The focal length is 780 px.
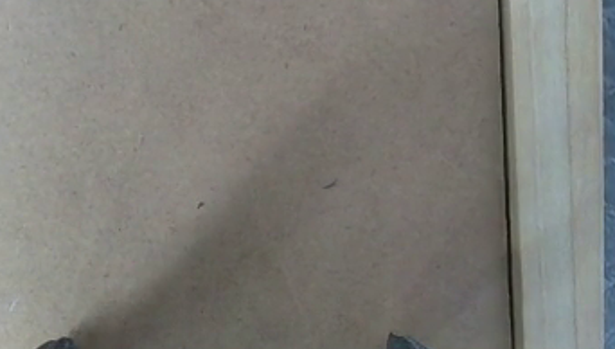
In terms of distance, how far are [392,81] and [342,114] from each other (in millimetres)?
11

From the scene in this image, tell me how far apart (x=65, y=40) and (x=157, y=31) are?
0.017 m

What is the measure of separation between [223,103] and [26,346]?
0.208 feet

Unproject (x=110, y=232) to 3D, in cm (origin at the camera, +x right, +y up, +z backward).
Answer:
(-3.8, -1.1, -14.8)

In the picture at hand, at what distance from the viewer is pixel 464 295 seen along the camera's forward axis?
0.156 meters

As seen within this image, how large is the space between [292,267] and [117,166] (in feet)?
0.128

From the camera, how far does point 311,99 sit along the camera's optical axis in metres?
0.147

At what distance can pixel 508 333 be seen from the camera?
6.24 inches

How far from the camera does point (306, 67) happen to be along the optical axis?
0.145 metres

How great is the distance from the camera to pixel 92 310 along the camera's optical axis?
0.151 m

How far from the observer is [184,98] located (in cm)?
14.4

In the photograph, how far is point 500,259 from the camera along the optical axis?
155 millimetres

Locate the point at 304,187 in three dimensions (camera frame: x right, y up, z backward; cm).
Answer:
(-0.1, -0.3, -15.0)

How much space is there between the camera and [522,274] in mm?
154

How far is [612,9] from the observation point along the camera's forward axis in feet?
0.493

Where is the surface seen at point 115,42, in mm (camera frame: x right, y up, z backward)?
(-35, 24, -141)

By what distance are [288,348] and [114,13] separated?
0.239ft
